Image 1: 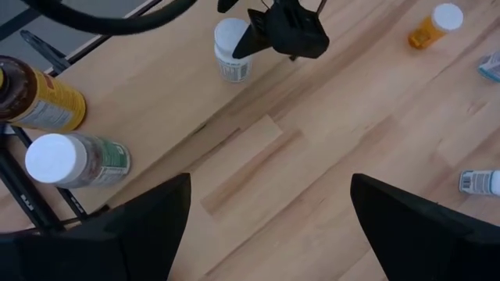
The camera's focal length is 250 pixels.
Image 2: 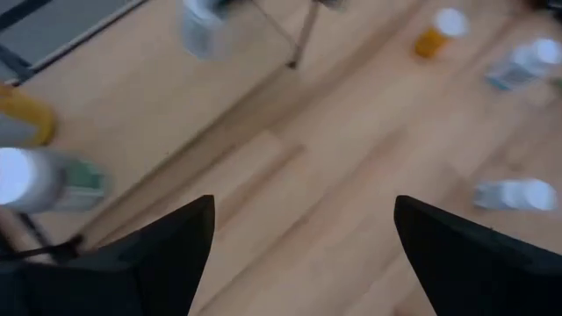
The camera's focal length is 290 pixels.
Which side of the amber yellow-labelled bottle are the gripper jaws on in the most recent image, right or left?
Right.
